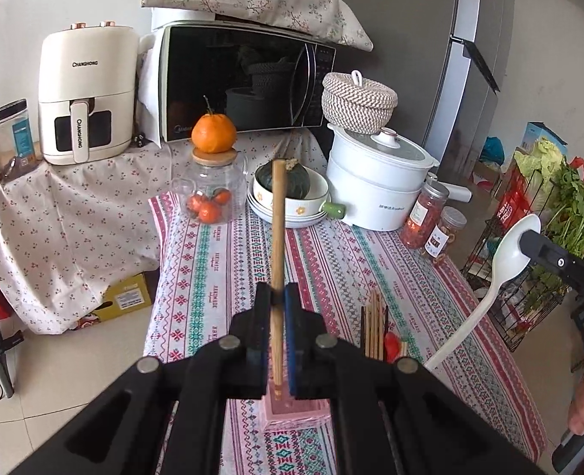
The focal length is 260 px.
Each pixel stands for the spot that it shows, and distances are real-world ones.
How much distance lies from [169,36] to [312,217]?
0.435m

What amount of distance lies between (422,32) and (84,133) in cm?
85.7

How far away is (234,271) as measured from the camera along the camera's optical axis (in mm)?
401

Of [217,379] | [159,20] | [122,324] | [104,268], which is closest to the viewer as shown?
[217,379]

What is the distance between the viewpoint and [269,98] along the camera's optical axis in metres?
0.564

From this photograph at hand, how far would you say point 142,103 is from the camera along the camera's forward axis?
454 mm

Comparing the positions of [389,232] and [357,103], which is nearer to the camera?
[357,103]

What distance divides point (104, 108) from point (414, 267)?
2.283ft

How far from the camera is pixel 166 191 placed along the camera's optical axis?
560 millimetres

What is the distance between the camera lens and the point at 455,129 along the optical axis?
0.596 m

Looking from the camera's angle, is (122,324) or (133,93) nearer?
(133,93)

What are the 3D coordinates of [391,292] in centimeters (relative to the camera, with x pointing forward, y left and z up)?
(42.8, -17.4, -9.7)

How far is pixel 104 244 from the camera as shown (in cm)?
51.7

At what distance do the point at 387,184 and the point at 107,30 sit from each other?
0.618 meters

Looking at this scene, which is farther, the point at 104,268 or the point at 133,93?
the point at 104,268

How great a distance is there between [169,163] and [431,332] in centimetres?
61.8

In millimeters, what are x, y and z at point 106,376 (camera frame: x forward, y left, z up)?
(450, 437, -345)

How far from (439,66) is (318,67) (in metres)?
0.343

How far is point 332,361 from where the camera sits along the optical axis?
0.235 feet

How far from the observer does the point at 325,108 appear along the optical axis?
20.12 inches

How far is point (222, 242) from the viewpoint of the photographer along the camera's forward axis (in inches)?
17.57

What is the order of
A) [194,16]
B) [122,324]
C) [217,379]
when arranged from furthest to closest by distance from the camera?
1. [122,324]
2. [194,16]
3. [217,379]

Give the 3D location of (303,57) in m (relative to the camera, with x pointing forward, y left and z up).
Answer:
(0.533, -0.034, 0.435)
